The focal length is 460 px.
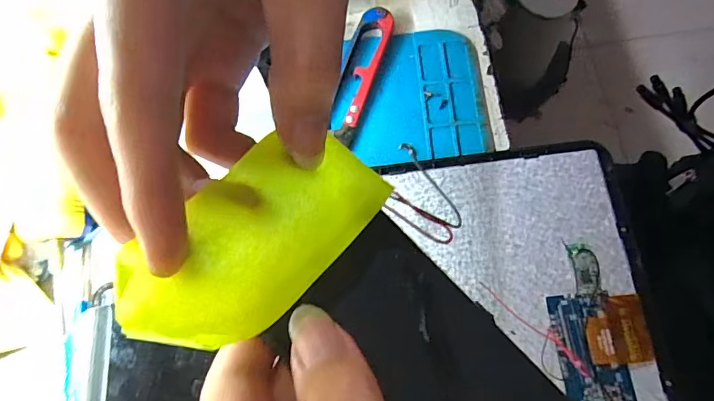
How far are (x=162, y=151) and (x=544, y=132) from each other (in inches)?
46.64

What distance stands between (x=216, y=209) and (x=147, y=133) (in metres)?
0.04

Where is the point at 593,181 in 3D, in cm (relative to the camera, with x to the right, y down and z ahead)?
(12.2, -1.0, 23.8)

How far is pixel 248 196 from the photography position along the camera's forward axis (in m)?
0.15

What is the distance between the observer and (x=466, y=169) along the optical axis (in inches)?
9.67

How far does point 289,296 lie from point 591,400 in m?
0.15

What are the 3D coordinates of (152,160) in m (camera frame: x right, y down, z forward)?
(-0.053, -0.010, 0.119)

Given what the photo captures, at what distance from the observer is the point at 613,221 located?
0.23 metres

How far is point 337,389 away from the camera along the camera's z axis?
0.417 ft

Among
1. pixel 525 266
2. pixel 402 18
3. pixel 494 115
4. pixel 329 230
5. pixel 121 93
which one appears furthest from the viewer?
pixel 402 18

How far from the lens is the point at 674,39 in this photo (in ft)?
3.94

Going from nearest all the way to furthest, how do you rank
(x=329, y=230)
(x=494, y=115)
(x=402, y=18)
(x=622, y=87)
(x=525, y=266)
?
(x=329, y=230), (x=525, y=266), (x=494, y=115), (x=402, y=18), (x=622, y=87)

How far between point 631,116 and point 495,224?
1117mm

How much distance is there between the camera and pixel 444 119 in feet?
0.86

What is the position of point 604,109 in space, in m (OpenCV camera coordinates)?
(0.616, -0.227, 1.150)

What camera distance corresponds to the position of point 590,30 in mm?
1174

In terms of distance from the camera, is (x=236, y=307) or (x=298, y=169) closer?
(x=236, y=307)

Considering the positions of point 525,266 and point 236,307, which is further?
point 525,266

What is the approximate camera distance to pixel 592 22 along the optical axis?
3.800ft

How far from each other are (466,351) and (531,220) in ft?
0.33

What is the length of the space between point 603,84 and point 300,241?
1.20 m

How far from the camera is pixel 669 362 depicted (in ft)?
1.23

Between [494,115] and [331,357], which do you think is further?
[494,115]
